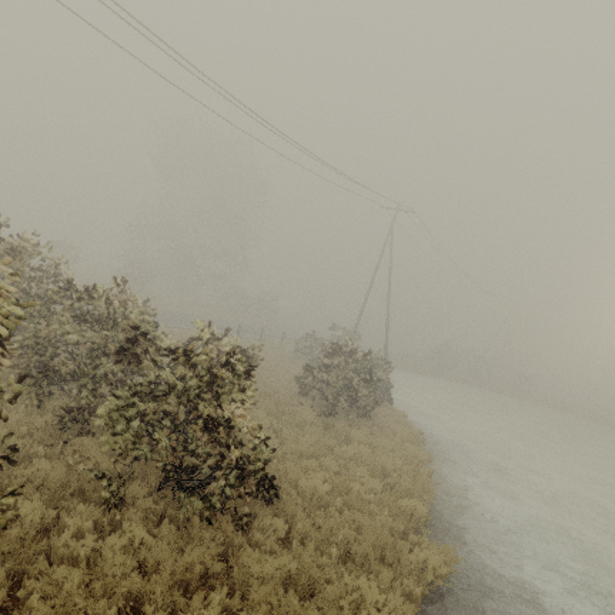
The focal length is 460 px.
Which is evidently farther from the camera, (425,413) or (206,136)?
(206,136)

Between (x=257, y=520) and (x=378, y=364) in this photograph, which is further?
(x=378, y=364)

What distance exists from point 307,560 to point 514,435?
2421 cm

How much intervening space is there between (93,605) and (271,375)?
1580 centimetres

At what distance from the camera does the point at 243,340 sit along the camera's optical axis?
28.2 metres

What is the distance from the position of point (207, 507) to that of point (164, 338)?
2.70 m

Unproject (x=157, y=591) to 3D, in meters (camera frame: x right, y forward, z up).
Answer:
(-1.71, 4.83, -3.24)

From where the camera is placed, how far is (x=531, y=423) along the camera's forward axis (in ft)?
113

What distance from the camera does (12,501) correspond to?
545 centimetres

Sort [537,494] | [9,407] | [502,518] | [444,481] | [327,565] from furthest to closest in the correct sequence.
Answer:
[537,494] → [444,481] → [502,518] → [9,407] → [327,565]

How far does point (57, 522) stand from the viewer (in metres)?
6.15

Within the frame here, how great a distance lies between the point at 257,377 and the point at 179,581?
12346mm

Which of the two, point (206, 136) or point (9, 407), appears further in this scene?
point (206, 136)

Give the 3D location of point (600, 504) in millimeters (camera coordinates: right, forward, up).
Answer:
(10782, 16477, -7343)

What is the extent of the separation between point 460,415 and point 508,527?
1718 cm

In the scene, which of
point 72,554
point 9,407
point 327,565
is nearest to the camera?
point 72,554

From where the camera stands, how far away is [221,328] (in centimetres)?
3256

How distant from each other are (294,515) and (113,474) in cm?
328

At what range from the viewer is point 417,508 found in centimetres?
906

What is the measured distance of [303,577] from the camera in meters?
5.77
